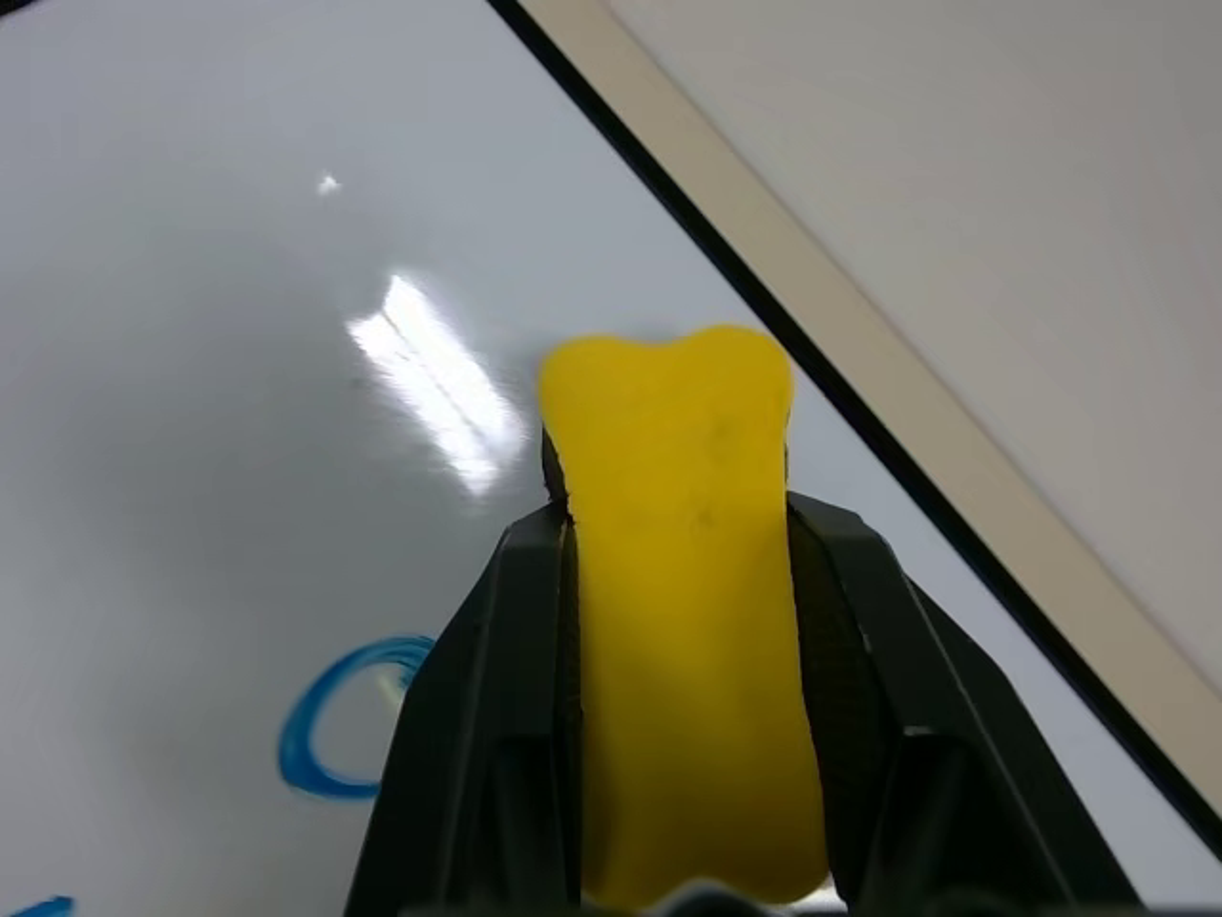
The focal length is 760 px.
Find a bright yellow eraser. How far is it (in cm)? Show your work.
Position in the image: (686, 631)
Edges: (662, 342), (701, 876)
Span in the image = √((701 - 662)² + (876 - 342)²) = 535 px
Actual span ≈ 6.2 cm
Depth = focal length · actual span / span in the image = 760 · 6.2 / 535 = 8.8 cm
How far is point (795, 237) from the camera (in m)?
0.125
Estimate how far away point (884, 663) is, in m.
0.066
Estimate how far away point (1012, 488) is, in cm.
11.8
